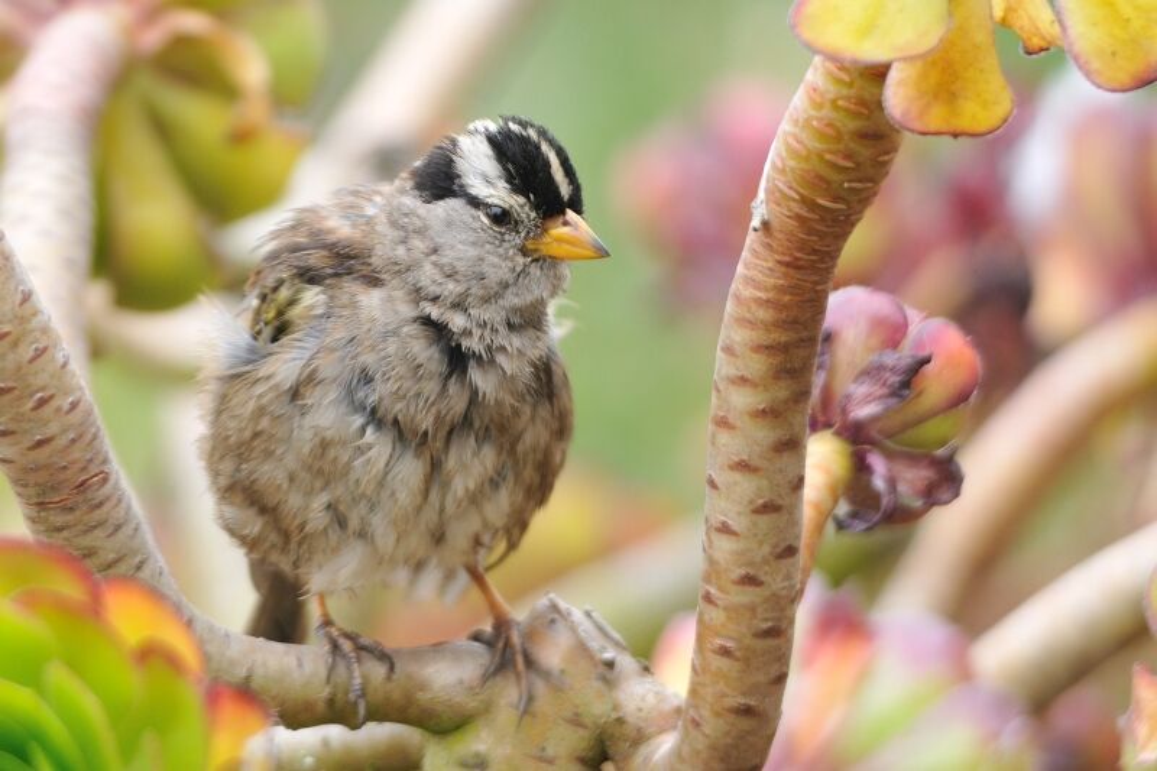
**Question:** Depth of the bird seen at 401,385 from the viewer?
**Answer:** around 46.2 centimetres

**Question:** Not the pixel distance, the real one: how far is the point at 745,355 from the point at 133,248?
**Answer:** around 18.0 centimetres

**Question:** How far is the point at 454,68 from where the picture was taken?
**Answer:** around 59.1 centimetres

